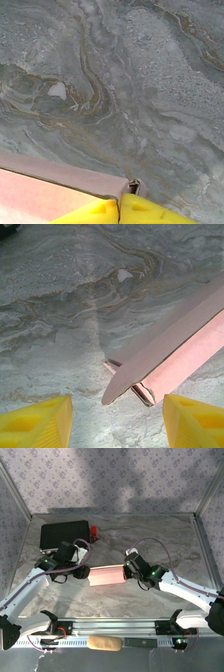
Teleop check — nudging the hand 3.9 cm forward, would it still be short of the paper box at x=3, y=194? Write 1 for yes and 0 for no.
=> 0
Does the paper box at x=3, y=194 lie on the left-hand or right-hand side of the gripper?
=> left
